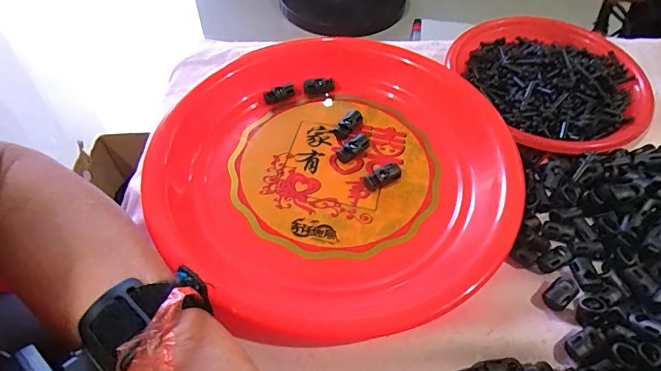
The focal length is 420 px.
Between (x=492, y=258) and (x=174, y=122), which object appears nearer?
(x=492, y=258)

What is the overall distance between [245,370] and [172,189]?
0.165 meters

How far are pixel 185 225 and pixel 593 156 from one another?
11.63 inches

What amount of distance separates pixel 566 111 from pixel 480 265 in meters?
0.165

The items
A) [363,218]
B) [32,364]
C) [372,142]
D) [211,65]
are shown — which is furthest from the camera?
[211,65]

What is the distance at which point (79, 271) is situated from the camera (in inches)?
8.58

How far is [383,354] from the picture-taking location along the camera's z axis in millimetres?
244

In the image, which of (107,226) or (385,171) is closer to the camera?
(107,226)

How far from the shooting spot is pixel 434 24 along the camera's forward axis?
72.8 centimetres

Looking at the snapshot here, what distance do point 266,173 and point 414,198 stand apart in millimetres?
111

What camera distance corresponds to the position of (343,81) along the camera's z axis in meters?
0.375

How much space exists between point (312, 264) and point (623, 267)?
0.643 ft

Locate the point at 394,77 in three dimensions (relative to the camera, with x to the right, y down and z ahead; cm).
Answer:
(5.6, -9.5, 37.3)

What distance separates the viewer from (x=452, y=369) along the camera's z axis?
0.242 m

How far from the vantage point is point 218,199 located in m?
0.305

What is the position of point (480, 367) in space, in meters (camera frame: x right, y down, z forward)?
(0.085, 0.103, 0.240)

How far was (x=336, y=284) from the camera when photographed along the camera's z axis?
10.62 inches

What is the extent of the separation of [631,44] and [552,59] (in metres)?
0.127

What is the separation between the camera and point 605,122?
0.335m

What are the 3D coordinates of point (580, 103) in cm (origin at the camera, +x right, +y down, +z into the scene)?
(20.0, -6.6, 33.9)

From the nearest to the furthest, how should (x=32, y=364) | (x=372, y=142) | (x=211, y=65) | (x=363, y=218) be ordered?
1. (x=32, y=364)
2. (x=363, y=218)
3. (x=372, y=142)
4. (x=211, y=65)

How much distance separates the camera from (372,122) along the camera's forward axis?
0.350 meters

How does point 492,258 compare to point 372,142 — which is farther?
point 372,142
